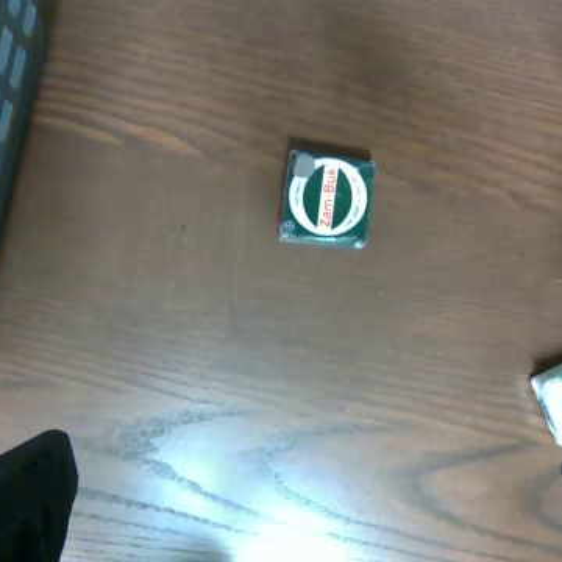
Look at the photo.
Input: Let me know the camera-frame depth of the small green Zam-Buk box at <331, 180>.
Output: 36.3 cm
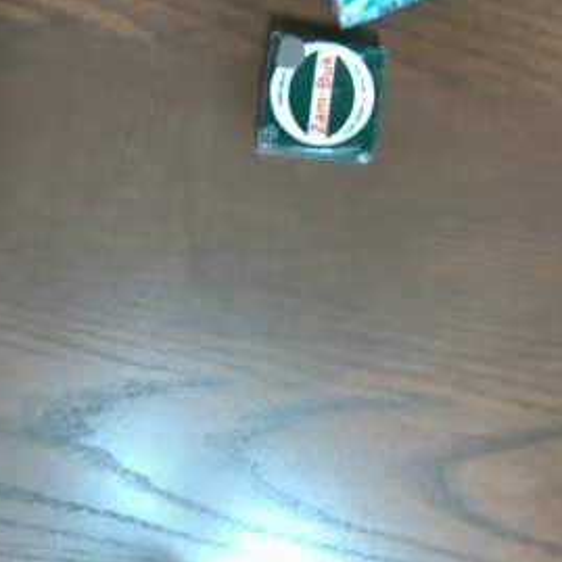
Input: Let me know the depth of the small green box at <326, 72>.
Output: 36.3 cm
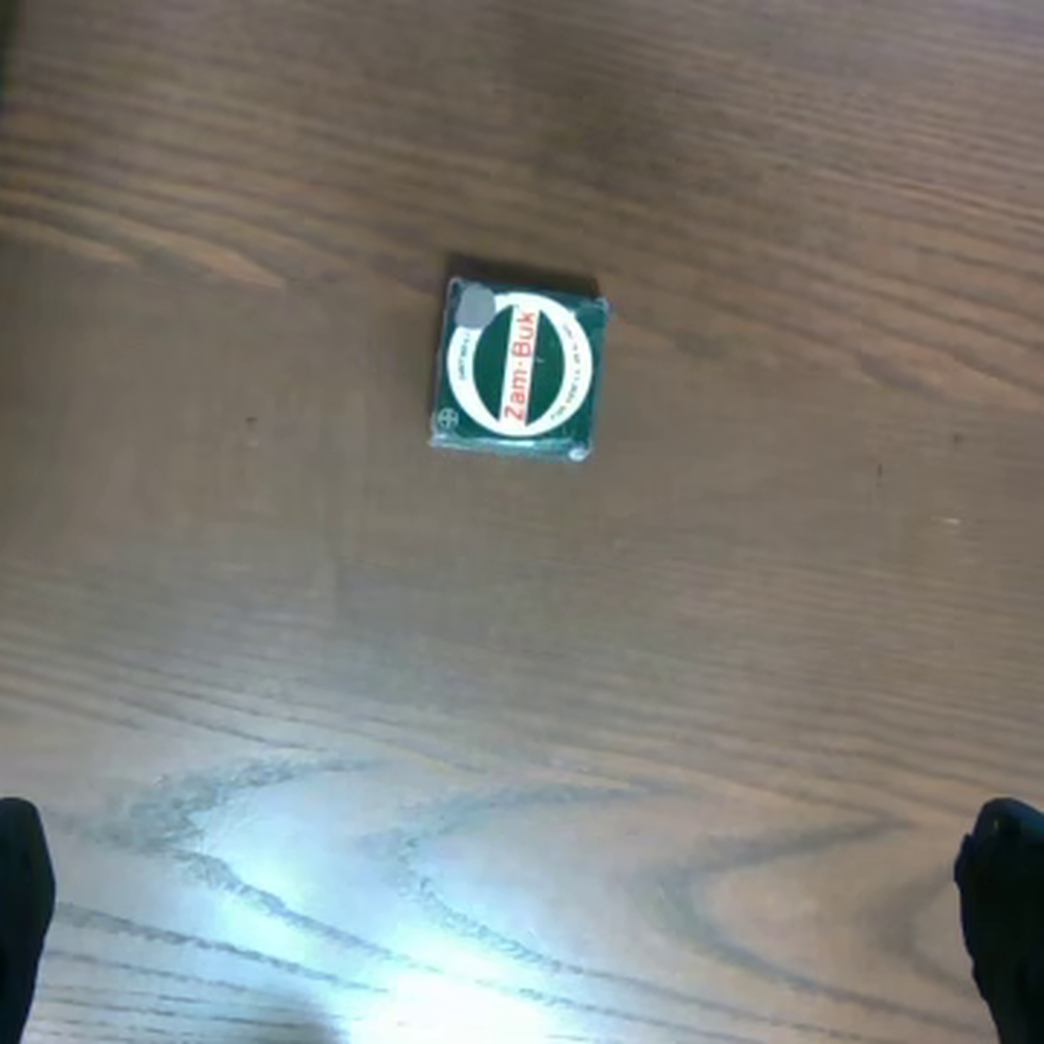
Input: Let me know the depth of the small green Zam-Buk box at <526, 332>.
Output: 36.3 cm
